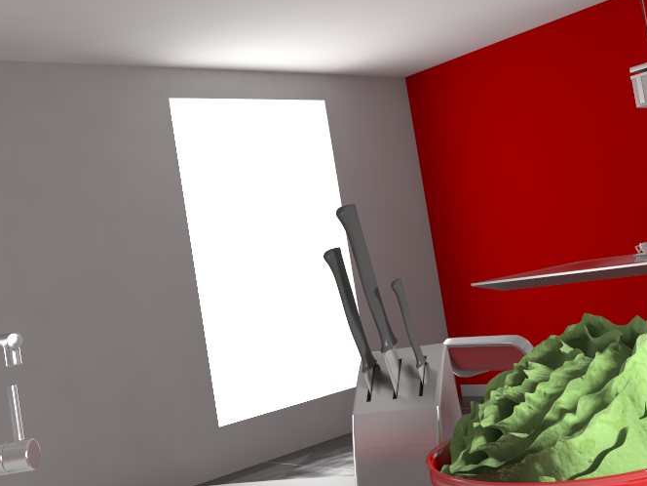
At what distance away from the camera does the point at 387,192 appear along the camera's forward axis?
21.9 ft

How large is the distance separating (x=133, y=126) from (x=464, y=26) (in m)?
2.23

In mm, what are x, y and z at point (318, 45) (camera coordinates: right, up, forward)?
(-34, 1279, 5582)

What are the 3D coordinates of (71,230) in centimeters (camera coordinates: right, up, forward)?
(-144, 7, 504)

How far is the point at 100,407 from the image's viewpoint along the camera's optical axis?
16.5ft

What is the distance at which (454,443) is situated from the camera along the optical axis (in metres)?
0.69

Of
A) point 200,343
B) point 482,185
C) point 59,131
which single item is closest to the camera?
point 59,131

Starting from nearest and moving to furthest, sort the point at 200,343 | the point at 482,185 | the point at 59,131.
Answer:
the point at 59,131 < the point at 200,343 < the point at 482,185

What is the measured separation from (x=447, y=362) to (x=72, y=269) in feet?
14.6

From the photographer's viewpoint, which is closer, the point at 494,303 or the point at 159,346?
the point at 159,346

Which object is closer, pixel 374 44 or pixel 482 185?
pixel 374 44

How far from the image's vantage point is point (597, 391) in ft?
1.94

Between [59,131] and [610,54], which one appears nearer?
[59,131]

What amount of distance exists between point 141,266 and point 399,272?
217cm

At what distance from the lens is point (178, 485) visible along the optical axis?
5.26 metres

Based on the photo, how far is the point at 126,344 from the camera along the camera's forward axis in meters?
5.17

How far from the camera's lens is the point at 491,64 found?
629cm

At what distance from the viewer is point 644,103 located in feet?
10.5

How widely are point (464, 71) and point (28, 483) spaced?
4.08 m

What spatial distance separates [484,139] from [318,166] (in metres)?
1.27

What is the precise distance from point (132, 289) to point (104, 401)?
665 millimetres

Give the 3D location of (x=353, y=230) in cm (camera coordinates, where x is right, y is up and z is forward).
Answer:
(3, 1, 80)

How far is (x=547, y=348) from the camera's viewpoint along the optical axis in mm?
692
